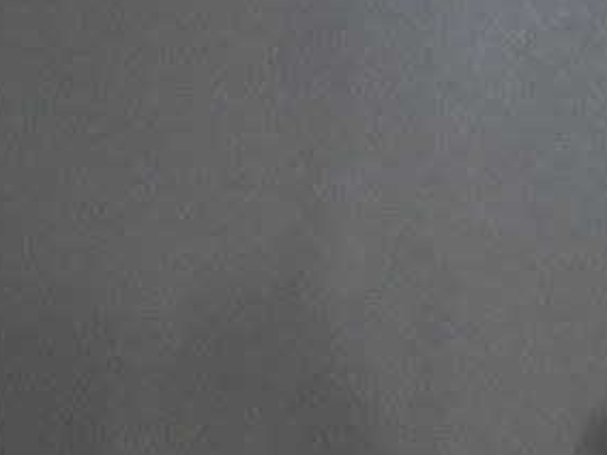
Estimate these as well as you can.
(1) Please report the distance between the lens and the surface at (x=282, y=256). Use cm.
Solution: 16.7 cm
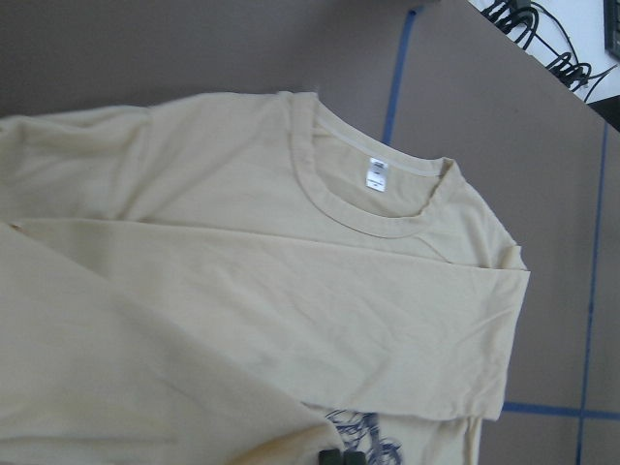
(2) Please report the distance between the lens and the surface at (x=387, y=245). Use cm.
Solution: 38.6 cm
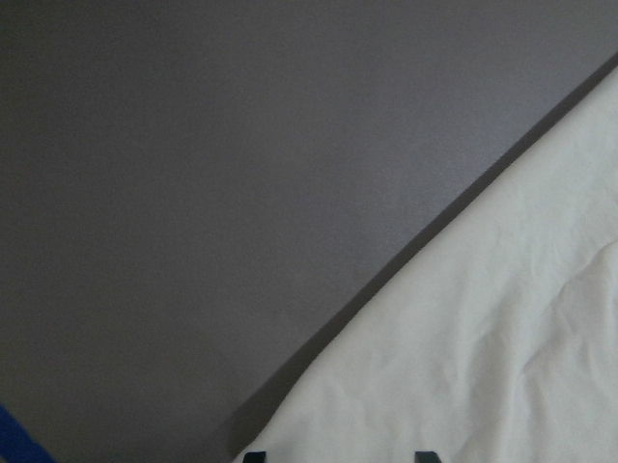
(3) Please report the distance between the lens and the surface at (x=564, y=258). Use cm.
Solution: 23.6 cm
